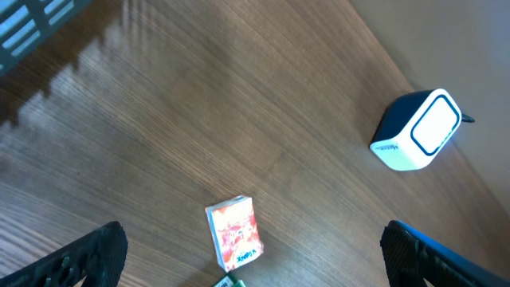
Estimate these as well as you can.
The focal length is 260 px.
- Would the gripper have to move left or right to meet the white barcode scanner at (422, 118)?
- Right!
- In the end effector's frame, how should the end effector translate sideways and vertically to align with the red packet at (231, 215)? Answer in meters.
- In the gripper's frame, pointing the fingers straight at the red packet at (231, 215) calls for a shift of 0.03 m to the left and 0.13 m down.
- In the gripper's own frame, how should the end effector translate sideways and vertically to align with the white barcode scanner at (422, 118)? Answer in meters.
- Shift 0.25 m to the right and 0.06 m down.
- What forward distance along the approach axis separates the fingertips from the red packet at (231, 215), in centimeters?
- 16 cm or so.
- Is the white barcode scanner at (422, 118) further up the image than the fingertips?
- Yes.
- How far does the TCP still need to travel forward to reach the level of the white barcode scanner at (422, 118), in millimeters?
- Close to 298 mm.
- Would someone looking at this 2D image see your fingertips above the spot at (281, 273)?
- Yes.
